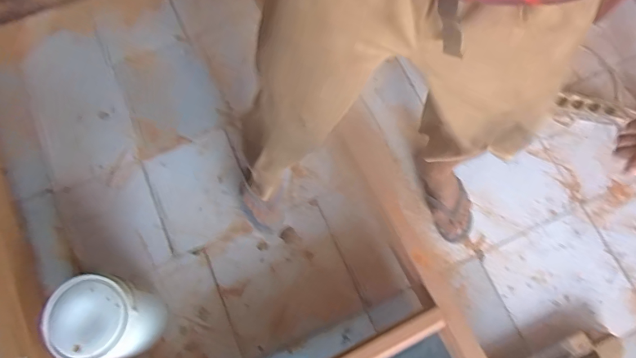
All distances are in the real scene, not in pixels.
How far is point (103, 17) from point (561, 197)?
142.4cm

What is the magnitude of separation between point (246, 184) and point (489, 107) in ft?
1.95

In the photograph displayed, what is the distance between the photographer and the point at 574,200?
1.12 metres

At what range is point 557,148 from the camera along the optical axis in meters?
1.19

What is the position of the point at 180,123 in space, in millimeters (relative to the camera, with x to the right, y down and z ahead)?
(-387, -157, 1261)

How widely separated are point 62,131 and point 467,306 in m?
1.18

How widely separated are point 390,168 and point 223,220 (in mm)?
479

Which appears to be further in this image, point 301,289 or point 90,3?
point 90,3

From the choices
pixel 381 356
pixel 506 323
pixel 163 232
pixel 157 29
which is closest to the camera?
pixel 381 356

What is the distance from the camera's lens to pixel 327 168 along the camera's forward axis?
47.19 inches

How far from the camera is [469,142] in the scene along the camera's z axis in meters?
0.69

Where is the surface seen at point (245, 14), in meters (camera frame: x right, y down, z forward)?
(-0.220, -0.507, 1.377)

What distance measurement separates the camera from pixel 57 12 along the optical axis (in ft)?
4.50

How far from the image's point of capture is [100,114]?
129.0 centimetres

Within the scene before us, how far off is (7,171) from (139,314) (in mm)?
582

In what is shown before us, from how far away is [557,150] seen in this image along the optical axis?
1.19 m

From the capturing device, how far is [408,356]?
3.104ft

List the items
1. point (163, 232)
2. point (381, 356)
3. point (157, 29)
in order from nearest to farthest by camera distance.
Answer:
point (381, 356) → point (163, 232) → point (157, 29)

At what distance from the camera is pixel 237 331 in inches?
41.65

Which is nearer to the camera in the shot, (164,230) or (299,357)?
(299,357)

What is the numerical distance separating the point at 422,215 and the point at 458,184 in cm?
12.2

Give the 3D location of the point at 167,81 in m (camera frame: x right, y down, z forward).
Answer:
(-0.437, -0.283, 1.308)

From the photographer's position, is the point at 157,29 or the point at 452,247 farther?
the point at 157,29
